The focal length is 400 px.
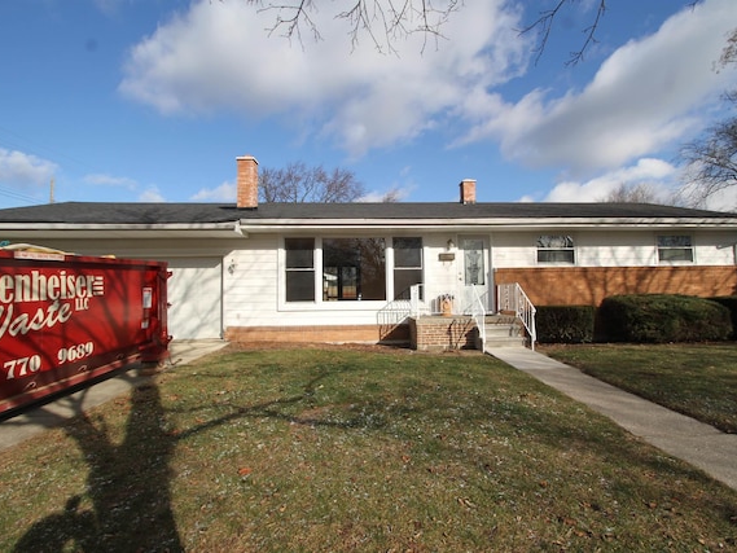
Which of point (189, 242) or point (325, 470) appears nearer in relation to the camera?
point (325, 470)

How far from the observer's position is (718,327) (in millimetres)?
9399

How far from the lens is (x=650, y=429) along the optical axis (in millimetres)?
4104

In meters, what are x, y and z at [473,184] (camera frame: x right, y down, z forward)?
(3.70, -3.23, 13.84)

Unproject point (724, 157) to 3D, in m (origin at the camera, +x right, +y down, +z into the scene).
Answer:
(19.75, -6.60, 21.25)

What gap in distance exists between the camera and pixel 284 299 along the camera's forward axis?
10.6 meters

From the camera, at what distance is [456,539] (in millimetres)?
2283

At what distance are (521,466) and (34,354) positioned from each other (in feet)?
17.3

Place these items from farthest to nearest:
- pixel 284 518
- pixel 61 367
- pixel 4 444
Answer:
1. pixel 61 367
2. pixel 4 444
3. pixel 284 518

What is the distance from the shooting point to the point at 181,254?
35.1 feet

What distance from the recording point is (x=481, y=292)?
11.0 metres

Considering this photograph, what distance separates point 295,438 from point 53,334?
3431 mm

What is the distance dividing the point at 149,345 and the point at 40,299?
2.53 meters

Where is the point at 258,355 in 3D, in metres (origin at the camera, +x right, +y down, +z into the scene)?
(-2.22, 1.61, 8.19)

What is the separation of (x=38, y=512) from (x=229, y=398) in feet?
8.00

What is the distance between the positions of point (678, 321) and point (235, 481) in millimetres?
10557

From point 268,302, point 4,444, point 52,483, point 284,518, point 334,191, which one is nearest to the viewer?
point 284,518

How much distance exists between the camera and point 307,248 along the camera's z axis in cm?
1071

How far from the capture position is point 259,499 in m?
2.78

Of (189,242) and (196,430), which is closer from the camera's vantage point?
(196,430)

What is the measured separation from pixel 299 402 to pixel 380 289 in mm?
6085

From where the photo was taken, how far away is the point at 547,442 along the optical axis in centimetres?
366

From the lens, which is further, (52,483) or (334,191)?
(334,191)
